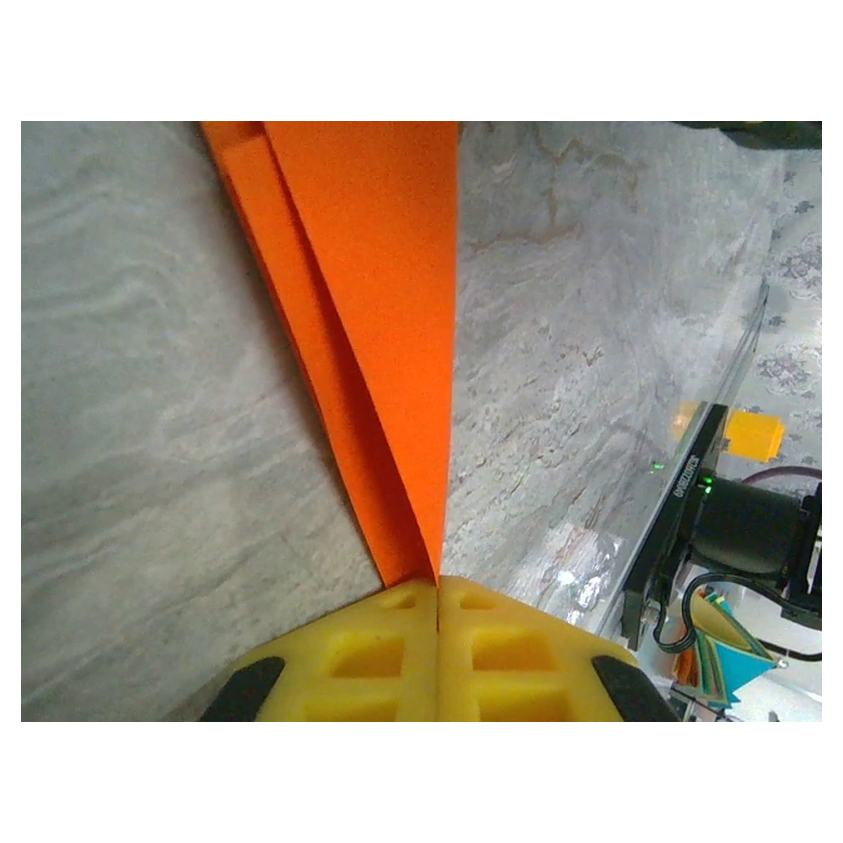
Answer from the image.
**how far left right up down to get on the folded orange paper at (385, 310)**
left by 0.7 centimetres, then up by 5.6 centimetres

